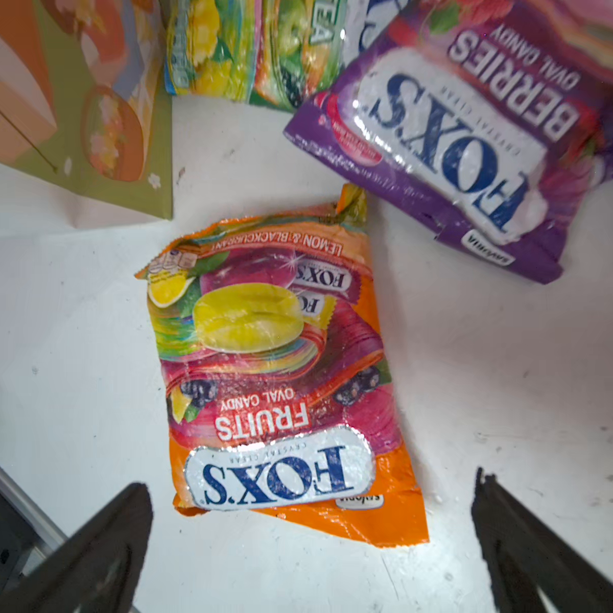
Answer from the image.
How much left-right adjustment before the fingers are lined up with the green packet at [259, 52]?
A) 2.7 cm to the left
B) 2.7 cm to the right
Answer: A
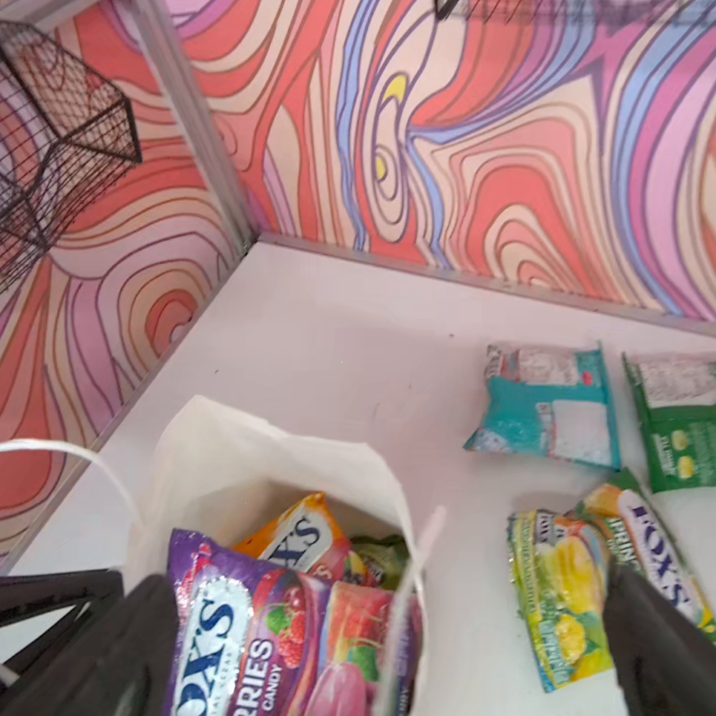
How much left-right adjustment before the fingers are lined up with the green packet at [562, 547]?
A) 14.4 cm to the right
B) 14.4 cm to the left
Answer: A
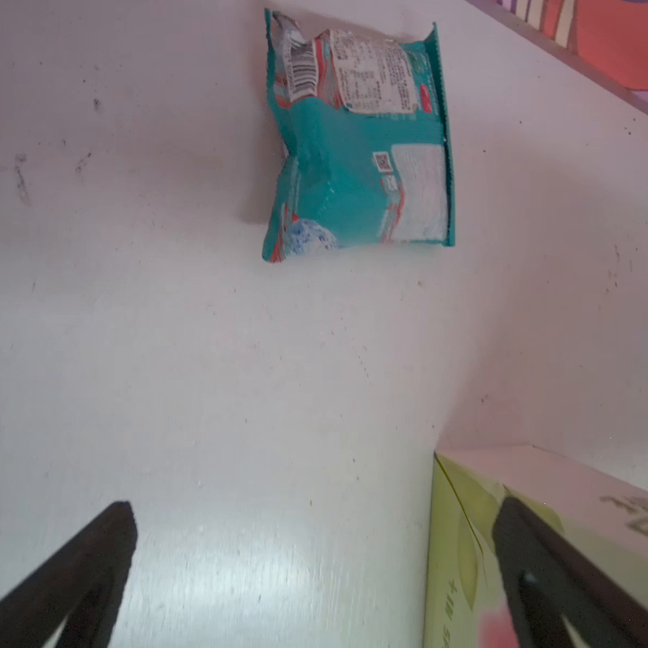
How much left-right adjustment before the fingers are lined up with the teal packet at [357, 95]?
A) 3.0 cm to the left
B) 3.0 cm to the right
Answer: B
